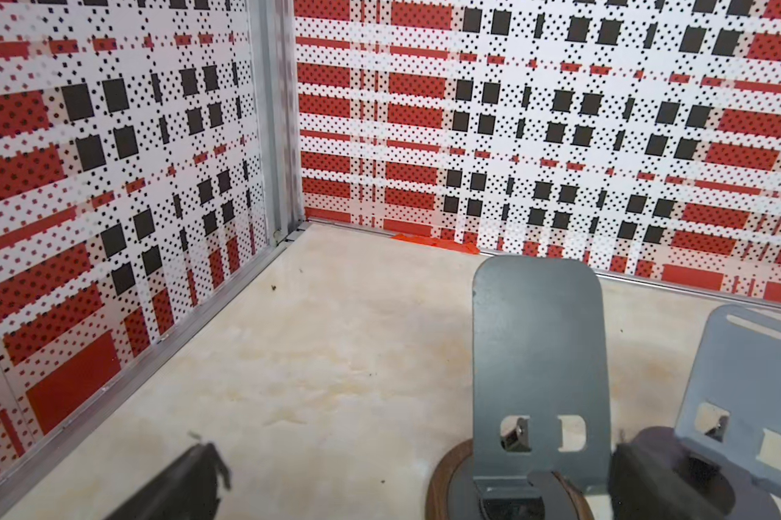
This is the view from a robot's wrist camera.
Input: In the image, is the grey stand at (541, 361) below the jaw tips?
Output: Nope.
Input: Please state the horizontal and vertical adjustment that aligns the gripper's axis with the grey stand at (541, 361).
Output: Shift 6.4cm to the right and 5.2cm down.
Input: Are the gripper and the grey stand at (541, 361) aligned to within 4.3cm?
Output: Nope.
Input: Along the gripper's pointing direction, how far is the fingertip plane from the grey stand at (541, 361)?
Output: Estimated 8.9cm.
